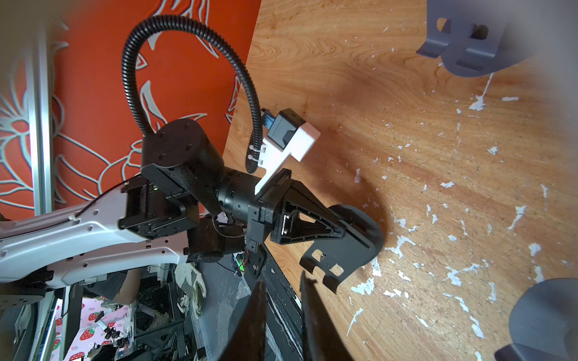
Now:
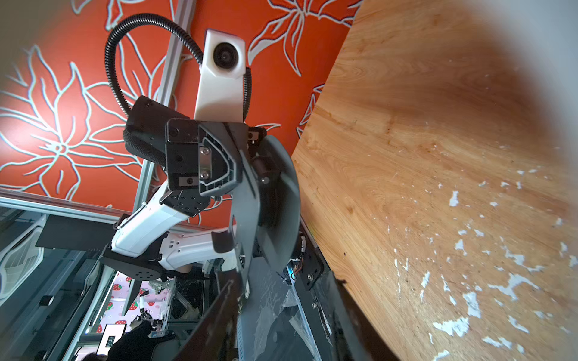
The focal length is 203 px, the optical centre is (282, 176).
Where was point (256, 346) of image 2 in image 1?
[219, 340]
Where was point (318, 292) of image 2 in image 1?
[265, 278]
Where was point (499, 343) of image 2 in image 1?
[393, 293]
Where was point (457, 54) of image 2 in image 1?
[351, 34]
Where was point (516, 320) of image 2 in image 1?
[403, 273]
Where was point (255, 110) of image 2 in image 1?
[176, 100]
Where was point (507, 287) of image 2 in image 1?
[396, 247]
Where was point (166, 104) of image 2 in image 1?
[46, 109]
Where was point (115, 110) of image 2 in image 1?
out of view
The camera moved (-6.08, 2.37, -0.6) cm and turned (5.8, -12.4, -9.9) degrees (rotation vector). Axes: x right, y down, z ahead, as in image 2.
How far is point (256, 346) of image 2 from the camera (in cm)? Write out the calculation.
In image 1: (219, 340)
Lens distortion: small, but non-square pixels can throw off triangulation
Depth by eye ≈ 59.4 cm
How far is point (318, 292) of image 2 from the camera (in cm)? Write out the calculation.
In image 1: (265, 278)
Lens distortion: small, but non-square pixels can throw off triangulation
Depth by eye ≈ 43.0 cm
